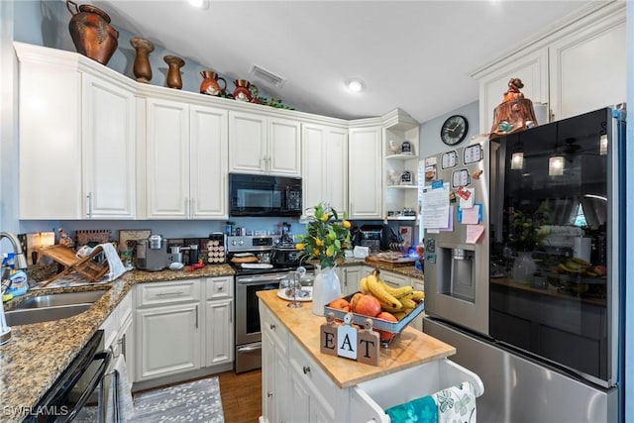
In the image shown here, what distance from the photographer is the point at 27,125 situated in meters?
1.98

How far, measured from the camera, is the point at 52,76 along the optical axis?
2.03 metres

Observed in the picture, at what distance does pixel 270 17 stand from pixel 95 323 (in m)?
2.37

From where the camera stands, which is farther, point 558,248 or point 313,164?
point 313,164

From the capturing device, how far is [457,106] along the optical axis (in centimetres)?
279

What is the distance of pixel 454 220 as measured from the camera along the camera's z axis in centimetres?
157

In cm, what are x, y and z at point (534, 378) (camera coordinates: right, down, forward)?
(91, 70, 120)

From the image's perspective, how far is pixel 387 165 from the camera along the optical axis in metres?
3.37

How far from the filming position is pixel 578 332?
3.51ft

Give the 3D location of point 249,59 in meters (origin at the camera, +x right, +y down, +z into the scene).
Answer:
(-0.68, -1.52, 2.86)

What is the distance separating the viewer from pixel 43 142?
2.02m

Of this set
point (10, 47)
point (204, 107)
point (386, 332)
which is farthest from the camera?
point (204, 107)

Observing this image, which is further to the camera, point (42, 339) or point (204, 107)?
point (204, 107)

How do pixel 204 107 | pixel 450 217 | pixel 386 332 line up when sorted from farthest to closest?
pixel 204 107 → pixel 450 217 → pixel 386 332

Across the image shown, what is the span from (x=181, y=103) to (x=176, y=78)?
1.05ft

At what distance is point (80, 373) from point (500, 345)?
183 centimetres

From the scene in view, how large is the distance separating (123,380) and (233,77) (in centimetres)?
298

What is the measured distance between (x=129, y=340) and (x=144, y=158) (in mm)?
1514

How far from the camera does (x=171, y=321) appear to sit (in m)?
2.38

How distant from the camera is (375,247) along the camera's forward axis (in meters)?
3.53

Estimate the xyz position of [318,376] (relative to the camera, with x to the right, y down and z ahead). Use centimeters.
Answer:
(1, 62, 106)

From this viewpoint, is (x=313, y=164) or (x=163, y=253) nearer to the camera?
(x=163, y=253)

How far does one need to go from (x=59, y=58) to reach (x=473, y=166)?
2.82 metres
